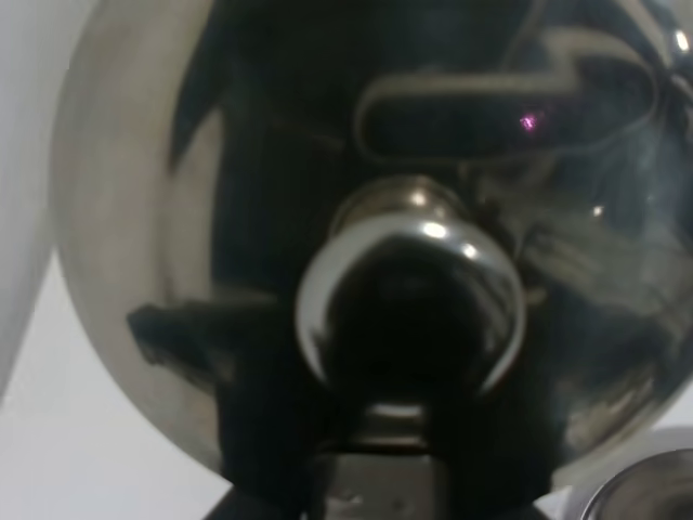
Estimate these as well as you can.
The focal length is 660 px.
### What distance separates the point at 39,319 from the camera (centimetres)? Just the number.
36.5

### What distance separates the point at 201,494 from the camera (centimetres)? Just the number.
32.5

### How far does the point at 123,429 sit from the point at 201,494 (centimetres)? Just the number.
5.4

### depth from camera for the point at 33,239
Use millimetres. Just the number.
375

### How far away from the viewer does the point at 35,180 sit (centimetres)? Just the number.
37.1

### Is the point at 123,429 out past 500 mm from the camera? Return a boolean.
false

